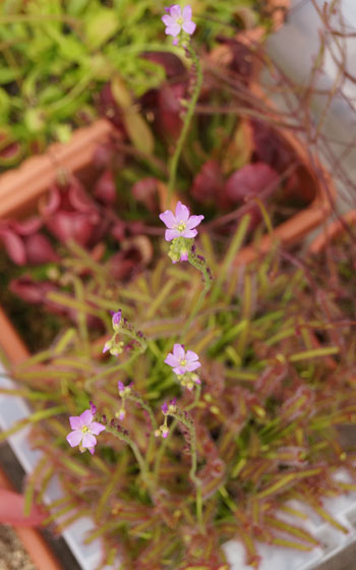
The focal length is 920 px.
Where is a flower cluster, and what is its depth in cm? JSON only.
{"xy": [180, 231], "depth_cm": 35.4}
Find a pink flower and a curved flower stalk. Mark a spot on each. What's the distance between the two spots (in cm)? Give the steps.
Pink flower: at (83, 431), depth ≈ 36.7 cm
Curved flower stalk: at (182, 39), depth ≈ 40.0 cm
Difference across the image ≈ 17.0 cm
Depth difference = 40.0 − 36.7 = 3.3 cm
Straight-line distance = √(difference across the image² + depth difference²) = √(17.0² + 3.3²) = 17.3 cm
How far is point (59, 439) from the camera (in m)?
0.589
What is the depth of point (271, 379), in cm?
54.2
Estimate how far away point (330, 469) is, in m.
0.542
